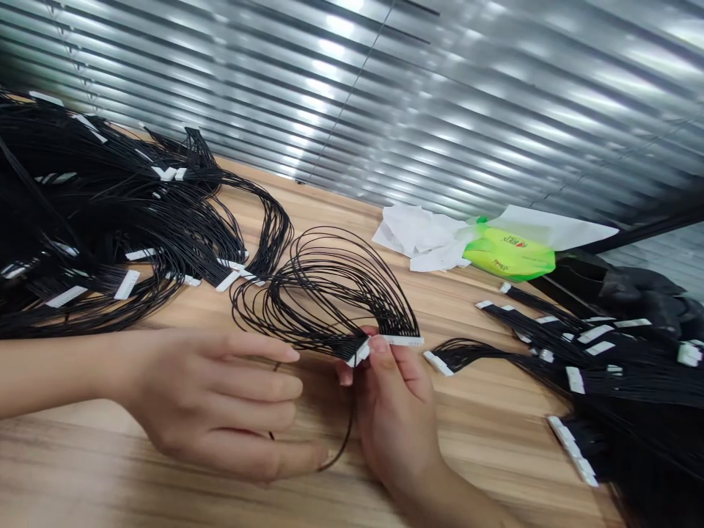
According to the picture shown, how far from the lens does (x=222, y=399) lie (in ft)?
0.31

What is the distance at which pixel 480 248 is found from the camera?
1.376 feet

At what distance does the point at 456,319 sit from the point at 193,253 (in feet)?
1.12

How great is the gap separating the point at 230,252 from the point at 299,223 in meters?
0.13

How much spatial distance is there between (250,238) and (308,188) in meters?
0.19

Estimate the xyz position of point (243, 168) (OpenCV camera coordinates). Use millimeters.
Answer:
(-185, -219, 363)

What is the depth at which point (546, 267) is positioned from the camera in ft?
1.43

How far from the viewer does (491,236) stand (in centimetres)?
43.9

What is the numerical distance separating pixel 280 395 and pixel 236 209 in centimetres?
28.9

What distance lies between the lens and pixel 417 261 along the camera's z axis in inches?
14.28

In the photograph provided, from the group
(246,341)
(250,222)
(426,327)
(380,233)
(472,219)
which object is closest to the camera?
(246,341)

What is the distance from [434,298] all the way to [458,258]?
0.10 m

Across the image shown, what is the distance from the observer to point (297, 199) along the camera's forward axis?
364mm

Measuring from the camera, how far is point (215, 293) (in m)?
0.20

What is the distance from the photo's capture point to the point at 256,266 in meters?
0.24

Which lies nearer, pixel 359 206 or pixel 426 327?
pixel 426 327

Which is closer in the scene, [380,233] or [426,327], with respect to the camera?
[426,327]

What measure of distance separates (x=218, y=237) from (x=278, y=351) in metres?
0.19

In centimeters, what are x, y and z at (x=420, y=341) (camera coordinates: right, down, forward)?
(4.8, 7.7, 19.4)

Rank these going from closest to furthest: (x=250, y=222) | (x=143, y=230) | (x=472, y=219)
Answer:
(x=143, y=230)
(x=250, y=222)
(x=472, y=219)

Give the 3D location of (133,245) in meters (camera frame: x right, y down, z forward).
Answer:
(-0.205, -0.023, 0.175)

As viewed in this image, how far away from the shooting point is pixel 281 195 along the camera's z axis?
0.36 m
